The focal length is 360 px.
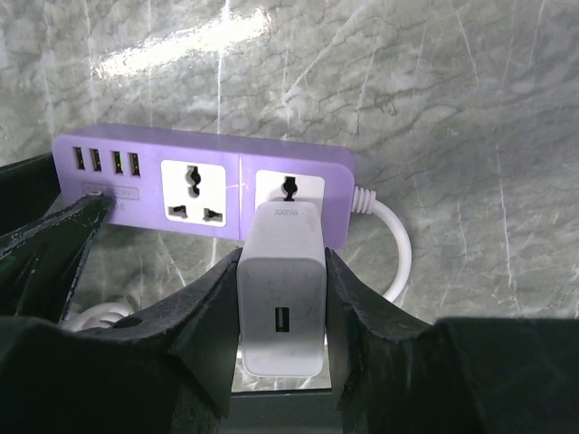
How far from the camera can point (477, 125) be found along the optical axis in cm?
17.9

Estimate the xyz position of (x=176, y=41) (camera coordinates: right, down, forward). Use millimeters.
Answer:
(-62, -90, 183)

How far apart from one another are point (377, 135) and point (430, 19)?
5.8 cm

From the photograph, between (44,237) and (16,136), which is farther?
(16,136)

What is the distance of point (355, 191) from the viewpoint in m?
0.179

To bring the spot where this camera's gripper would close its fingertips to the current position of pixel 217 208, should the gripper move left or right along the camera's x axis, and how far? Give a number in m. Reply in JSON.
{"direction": "left", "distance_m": 0.035}

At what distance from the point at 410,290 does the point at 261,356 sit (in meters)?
0.126

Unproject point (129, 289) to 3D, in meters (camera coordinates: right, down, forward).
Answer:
(-0.122, 0.055, 0.259)

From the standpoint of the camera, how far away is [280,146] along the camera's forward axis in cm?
18.5

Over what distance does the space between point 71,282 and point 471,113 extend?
0.225m

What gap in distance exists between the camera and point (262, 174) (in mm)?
173

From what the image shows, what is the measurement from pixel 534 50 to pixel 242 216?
0.159 meters

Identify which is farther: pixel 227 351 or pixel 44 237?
pixel 44 237

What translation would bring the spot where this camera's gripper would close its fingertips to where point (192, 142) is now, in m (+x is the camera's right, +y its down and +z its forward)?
(-0.048, -0.056, 0.033)

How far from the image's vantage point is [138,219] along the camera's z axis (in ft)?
0.640

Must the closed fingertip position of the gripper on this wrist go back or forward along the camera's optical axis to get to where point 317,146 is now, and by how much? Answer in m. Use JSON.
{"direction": "forward", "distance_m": 0.040}

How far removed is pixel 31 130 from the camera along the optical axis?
21.7 cm

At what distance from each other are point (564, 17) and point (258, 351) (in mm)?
192

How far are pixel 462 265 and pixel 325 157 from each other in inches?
4.35

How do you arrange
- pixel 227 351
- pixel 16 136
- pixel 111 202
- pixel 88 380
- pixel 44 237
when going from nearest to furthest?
1. pixel 88 380
2. pixel 227 351
3. pixel 44 237
4. pixel 111 202
5. pixel 16 136

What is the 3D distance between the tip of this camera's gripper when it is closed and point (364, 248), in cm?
8.2

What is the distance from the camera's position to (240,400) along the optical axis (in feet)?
0.947

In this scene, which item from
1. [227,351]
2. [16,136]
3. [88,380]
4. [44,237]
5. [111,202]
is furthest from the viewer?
[16,136]

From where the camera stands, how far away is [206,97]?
0.632 feet

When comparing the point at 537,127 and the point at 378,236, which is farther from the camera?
the point at 378,236

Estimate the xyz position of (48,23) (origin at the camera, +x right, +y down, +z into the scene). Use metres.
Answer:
(-0.133, -0.102, 0.188)

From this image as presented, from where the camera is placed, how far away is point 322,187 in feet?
0.559
